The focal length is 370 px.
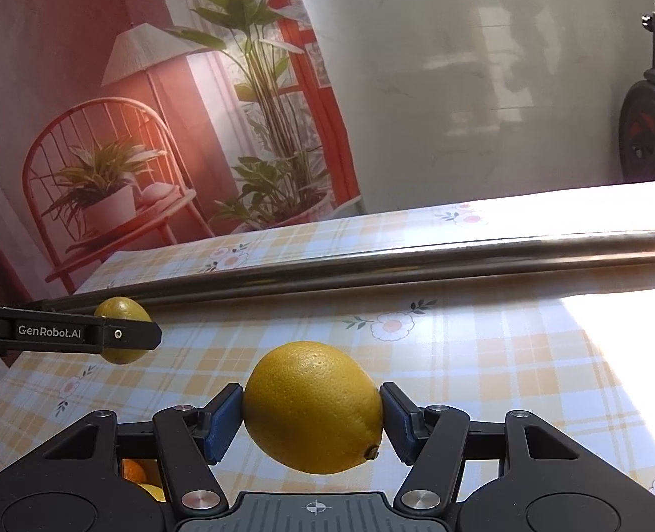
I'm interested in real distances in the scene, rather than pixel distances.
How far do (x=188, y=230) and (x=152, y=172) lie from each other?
189 millimetres

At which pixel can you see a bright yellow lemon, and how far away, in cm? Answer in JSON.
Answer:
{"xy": [313, 406], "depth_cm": 11.3}

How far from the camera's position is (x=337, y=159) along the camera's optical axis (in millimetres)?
1128

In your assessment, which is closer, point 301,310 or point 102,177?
point 301,310

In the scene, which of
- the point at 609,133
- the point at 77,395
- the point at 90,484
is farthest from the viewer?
the point at 609,133

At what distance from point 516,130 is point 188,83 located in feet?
3.528

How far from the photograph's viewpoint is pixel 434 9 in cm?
98.5

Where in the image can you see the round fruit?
(122,313)

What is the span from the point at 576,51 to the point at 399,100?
0.698 m

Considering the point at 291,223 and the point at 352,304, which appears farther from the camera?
the point at 291,223

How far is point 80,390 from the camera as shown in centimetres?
29.3

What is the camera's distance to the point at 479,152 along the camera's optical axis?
123.8 centimetres

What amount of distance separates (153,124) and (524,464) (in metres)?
0.976

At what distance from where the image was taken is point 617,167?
107.4 centimetres

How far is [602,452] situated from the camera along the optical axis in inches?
5.28

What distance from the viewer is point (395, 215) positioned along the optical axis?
1.369 feet

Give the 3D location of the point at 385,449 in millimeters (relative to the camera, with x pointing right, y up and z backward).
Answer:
(32, -98, -183)

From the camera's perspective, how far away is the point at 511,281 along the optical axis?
264 millimetres

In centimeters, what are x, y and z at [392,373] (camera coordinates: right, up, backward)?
(4.1, -6.7, -22.6)
